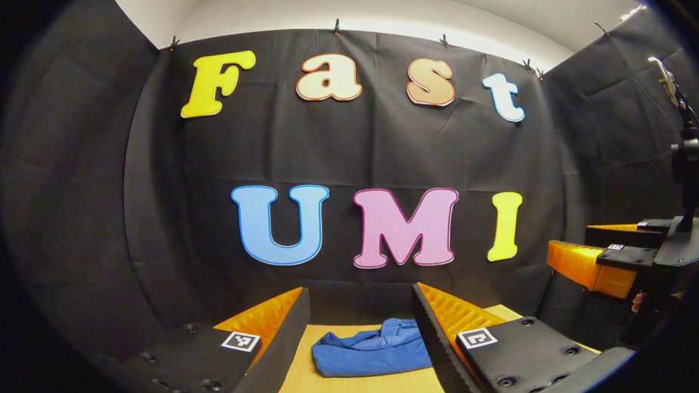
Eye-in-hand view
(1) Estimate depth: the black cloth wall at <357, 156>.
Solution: 0.808 meters
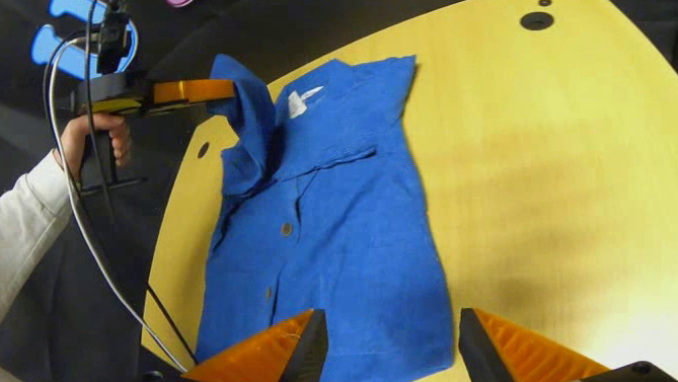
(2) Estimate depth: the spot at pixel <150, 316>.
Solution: 0.714 meters
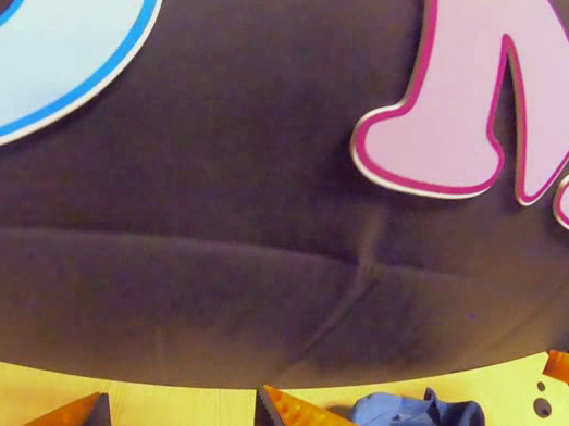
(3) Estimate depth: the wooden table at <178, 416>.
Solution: 0.316 meters
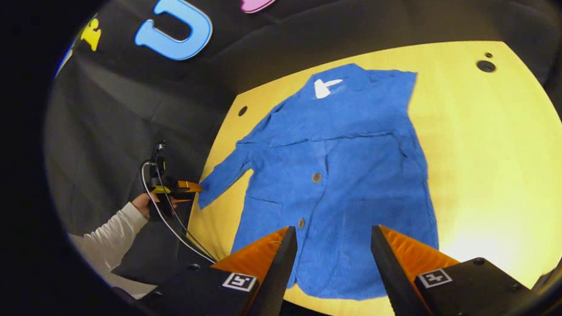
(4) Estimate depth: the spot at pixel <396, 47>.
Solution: 0.404 meters
